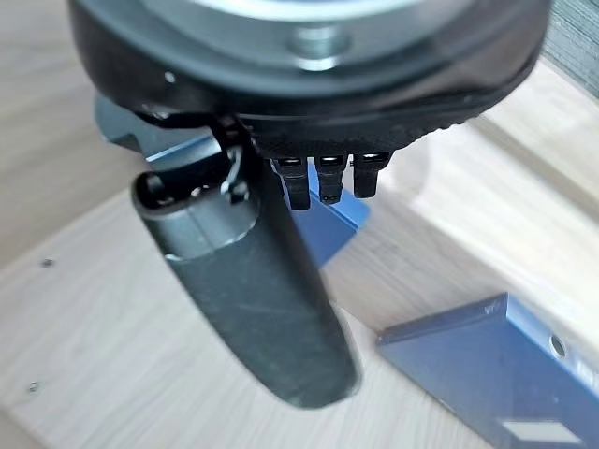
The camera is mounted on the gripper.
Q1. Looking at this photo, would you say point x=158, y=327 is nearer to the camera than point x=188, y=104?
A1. Nope

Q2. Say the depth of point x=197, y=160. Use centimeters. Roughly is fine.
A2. 6

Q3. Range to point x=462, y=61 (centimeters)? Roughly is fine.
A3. 4

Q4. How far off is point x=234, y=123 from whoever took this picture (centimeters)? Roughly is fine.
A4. 6

